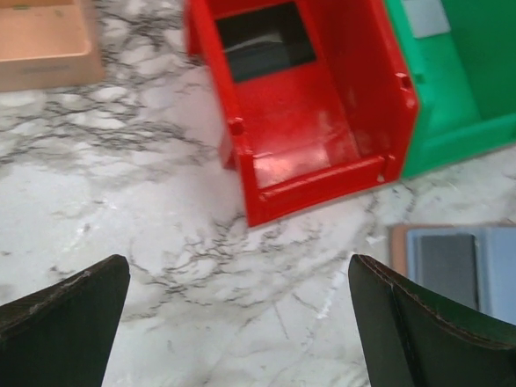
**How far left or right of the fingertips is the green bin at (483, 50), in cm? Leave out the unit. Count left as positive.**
-19.1

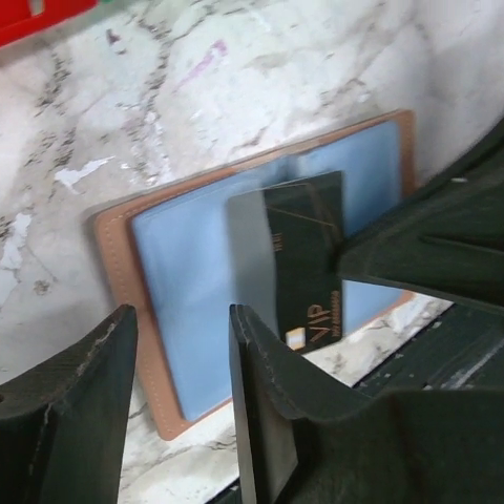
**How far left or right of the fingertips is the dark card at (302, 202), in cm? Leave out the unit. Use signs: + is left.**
-4.7

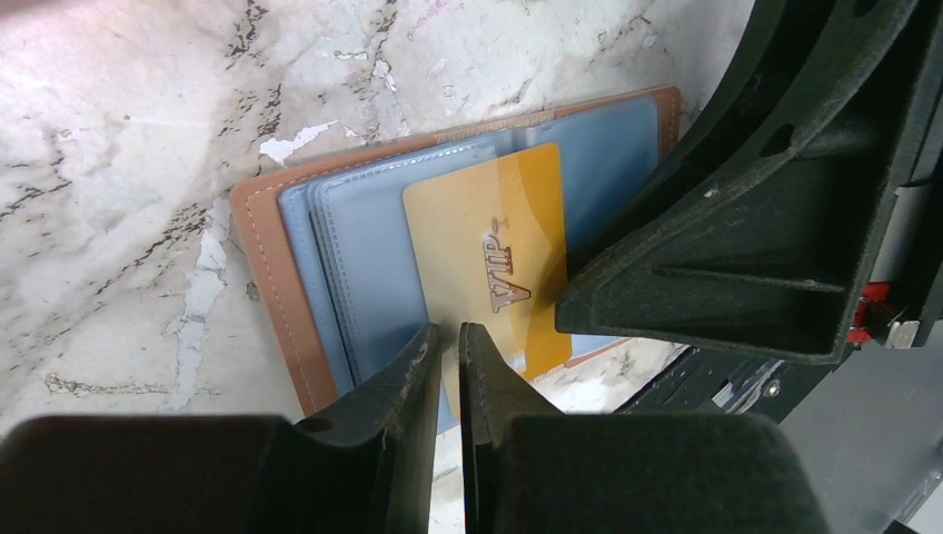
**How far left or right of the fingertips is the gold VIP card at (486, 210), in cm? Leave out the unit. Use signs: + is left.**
-1.1

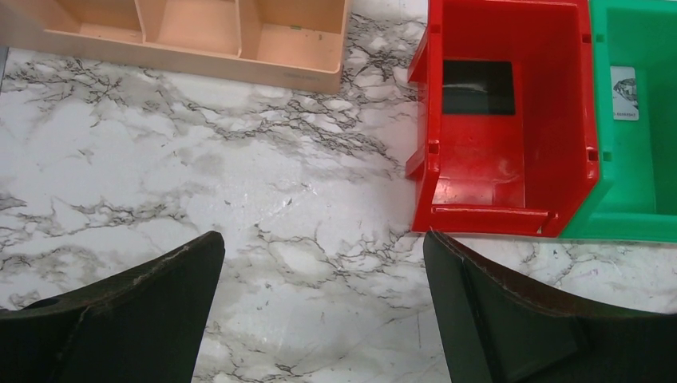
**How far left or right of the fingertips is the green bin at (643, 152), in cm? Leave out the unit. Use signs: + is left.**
-28.8

